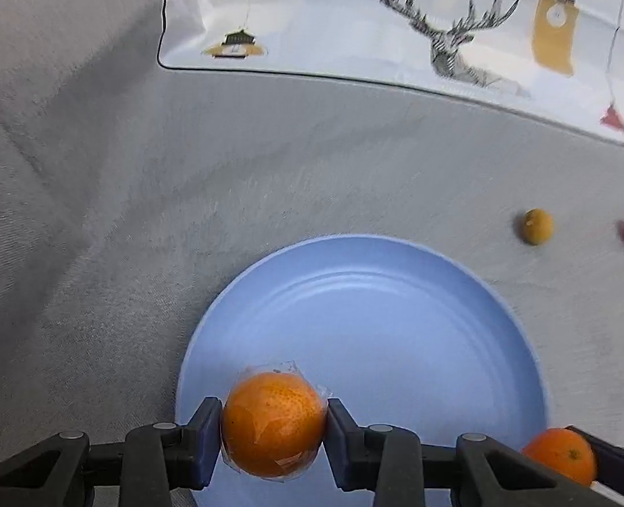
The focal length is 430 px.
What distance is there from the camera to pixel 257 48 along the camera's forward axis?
404 millimetres

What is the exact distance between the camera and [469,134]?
1.192 ft

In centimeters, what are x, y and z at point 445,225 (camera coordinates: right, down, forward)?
(9.6, -2.2, 29.9)

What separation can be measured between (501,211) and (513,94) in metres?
0.191

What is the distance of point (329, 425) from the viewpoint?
12.3 cm

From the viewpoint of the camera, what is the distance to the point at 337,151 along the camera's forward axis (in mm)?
324

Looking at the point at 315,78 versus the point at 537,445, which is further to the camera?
the point at 315,78

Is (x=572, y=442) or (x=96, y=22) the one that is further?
(x=96, y=22)

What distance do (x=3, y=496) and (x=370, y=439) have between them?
8.6cm

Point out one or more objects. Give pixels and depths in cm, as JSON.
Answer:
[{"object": "blue plate", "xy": [374, 317], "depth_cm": 24.1}, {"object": "plastic-wrapped orange", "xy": [273, 424], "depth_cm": 11.8}]

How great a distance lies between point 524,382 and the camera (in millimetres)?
216

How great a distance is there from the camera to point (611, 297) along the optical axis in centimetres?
28.4

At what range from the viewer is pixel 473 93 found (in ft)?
1.323

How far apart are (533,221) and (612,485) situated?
0.213m

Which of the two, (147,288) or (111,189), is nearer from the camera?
(147,288)

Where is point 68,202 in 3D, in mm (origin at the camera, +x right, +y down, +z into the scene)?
(-142, -33, 223)

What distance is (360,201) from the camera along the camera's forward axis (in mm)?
298
